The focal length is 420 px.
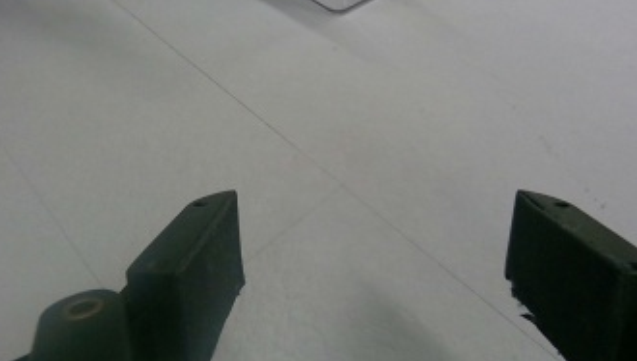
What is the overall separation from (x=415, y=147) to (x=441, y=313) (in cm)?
7.7

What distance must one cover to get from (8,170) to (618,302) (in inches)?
8.42

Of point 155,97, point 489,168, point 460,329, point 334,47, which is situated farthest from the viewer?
point 334,47

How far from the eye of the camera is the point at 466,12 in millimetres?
257

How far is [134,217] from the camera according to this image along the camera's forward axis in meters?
0.167

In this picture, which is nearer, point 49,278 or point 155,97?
point 49,278

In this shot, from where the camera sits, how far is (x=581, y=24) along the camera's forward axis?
0.821ft

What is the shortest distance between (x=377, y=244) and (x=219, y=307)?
0.283ft

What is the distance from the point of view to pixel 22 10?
9.97 inches

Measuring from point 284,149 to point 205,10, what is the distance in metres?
0.121

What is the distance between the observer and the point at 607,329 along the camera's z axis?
6.7 cm

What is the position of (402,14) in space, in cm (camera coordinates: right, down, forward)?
(5.1, -10.0, 25.4)

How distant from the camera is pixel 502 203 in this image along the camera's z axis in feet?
0.559

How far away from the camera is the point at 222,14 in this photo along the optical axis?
0.252m

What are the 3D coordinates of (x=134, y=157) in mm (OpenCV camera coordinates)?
(-80, -10, 186)

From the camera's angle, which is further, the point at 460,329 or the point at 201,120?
the point at 201,120

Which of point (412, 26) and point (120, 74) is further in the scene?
point (412, 26)

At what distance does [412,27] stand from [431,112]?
0.071 m

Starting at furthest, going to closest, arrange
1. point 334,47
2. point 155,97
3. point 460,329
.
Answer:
point 334,47 > point 155,97 > point 460,329

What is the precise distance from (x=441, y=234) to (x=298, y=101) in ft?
0.311

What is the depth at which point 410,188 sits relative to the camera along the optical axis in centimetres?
17.6

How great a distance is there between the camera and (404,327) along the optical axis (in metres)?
0.140

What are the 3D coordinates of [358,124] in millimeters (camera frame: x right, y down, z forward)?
(19, -26, 198)
